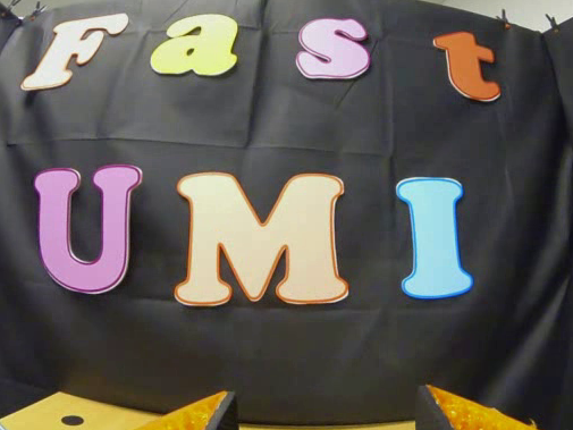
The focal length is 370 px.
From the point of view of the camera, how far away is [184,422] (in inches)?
4.71

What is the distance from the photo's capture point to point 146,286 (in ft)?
2.297

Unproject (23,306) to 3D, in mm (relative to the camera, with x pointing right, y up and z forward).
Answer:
(-638, -233, 670)

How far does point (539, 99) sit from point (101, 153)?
3.977 ft

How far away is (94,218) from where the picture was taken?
2.344 ft

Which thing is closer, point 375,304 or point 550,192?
point 375,304

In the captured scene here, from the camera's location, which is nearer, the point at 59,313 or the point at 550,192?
the point at 59,313

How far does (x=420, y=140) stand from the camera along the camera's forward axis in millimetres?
811

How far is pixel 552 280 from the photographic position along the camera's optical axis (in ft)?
2.490

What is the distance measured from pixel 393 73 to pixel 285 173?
1.378 feet

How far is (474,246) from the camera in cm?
75.3

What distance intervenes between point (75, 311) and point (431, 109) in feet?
3.288

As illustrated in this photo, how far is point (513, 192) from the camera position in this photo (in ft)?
2.568

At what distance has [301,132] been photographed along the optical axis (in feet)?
2.610

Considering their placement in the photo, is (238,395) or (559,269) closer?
(238,395)

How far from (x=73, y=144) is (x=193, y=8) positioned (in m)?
0.540

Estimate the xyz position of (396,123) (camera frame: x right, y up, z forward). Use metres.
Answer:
(0.259, 0.253, 0.814)

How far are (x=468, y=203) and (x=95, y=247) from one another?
2.789 ft

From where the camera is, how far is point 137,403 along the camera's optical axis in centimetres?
66.9

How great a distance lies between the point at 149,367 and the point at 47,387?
326mm

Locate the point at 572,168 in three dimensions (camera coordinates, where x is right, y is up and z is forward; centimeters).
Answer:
(82.9, 17.0, 81.3)
